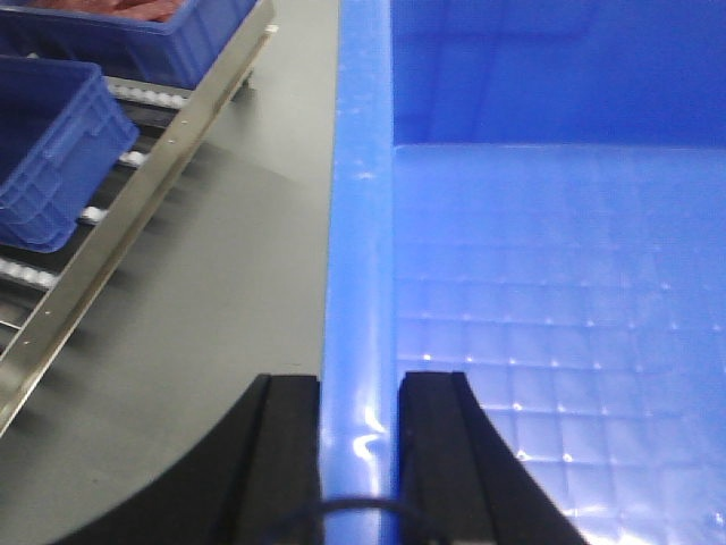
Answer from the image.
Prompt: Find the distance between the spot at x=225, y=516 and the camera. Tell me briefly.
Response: Measured from the camera, the spot at x=225, y=516 is 7.2 cm away.

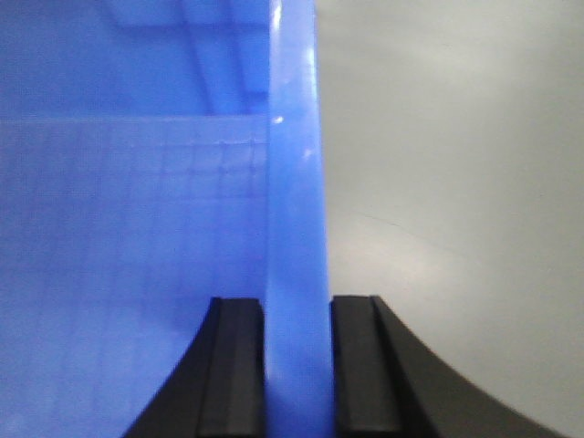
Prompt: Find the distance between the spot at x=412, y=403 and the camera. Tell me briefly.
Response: Measured from the camera, the spot at x=412, y=403 is 7.4 cm away.

